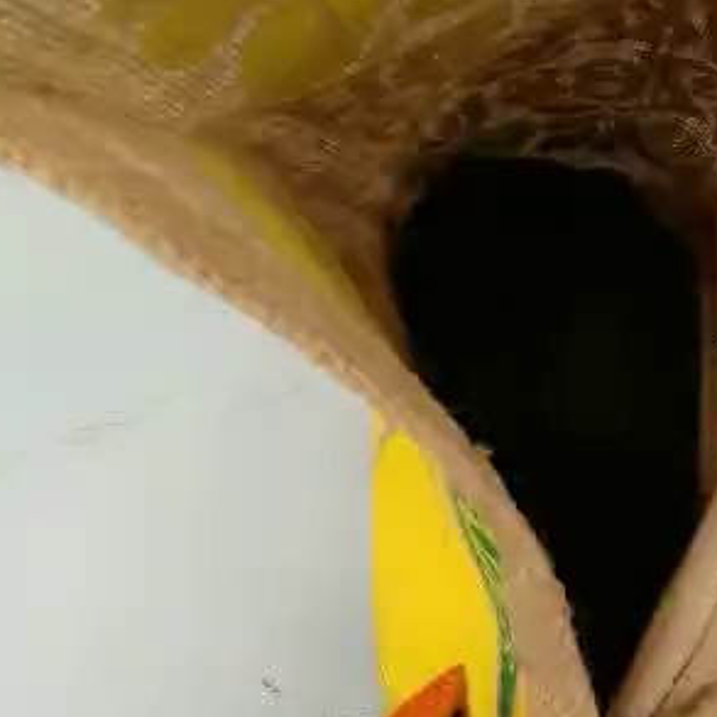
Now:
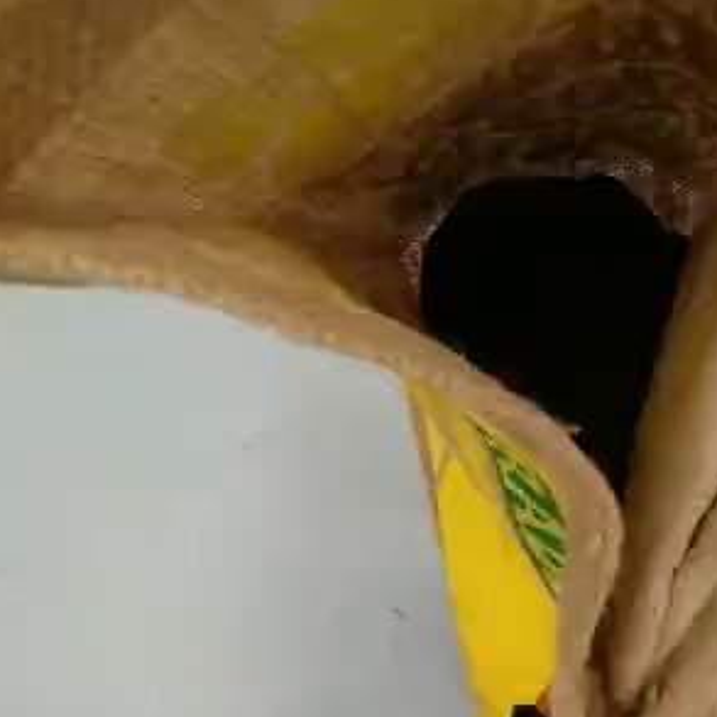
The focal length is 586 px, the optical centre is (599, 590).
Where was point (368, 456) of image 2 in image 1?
[237, 472]
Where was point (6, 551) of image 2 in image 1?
out of view
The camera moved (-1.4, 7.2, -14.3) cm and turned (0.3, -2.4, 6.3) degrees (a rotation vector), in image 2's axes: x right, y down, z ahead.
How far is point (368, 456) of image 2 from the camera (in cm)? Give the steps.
Match in image 1: (237, 472)
Lens distortion: small
Without the rotation = (237, 472) rotated by (-0.3, 2.4, -6.3) degrees = (260, 516)
Disparity in x = 260 - 368 = -108 px
Pixels from centre = 260 - 599 = -339 px
Depth = (focal length × move right - pixels from centre × move ahead) / disparity = (586 × (-1.4) - (-339) × (-14.3)) / (-108) = (-820.4 - 4847.7) / (-108) = -5668.1 / (-108) = 52.5 cm
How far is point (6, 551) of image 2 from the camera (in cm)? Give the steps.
Match in image 1: out of view, so can't triangulate
Depth ≈ 53.3 cm
